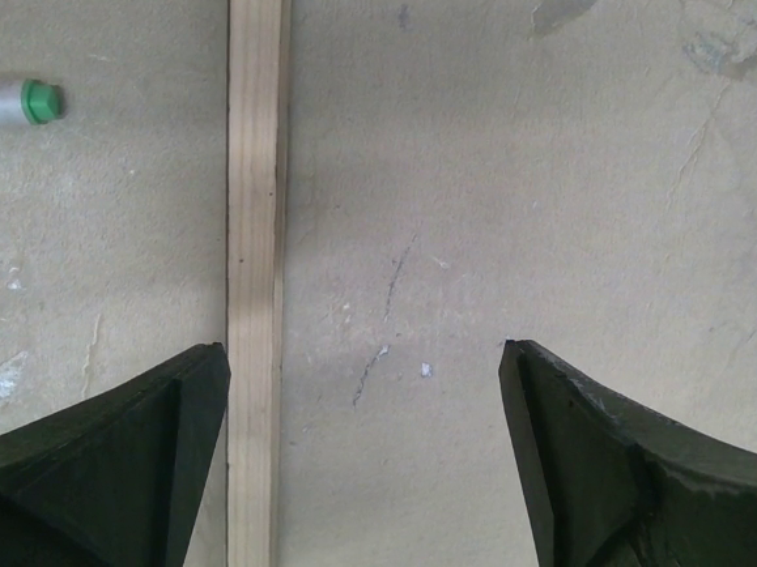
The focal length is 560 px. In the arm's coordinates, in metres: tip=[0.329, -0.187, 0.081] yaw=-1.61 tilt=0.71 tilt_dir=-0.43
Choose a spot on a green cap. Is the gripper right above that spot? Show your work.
Green cap: pixel (38, 93)
Where the gripper would land: (317, 294)
Offset right in the picture ~ -0.084 m
Offset up in the picture ~ 0.069 m
Picture right, in the arm's axes = (cos(yaw), sin(yaw)) = (cos(-1.61), sin(-1.61)) = (-0.039, -0.999)
Picture up, in the arm's axes = (-sin(yaw), cos(yaw)) = (0.999, -0.039)
Move = offset right * picture right + offset up * picture up = -0.084 * (-0.039, -0.999) + 0.069 * (0.999, -0.039) = (0.072, 0.081) m
Goal = tip + move = (0.329, -0.187) + (0.072, 0.081) = (0.401, -0.106) m
Distance to move = sqrt(0.072**2 + 0.081**2) = 0.108 m
Lined up (within 0.02 m)? 0.108 >= 0.02, so no
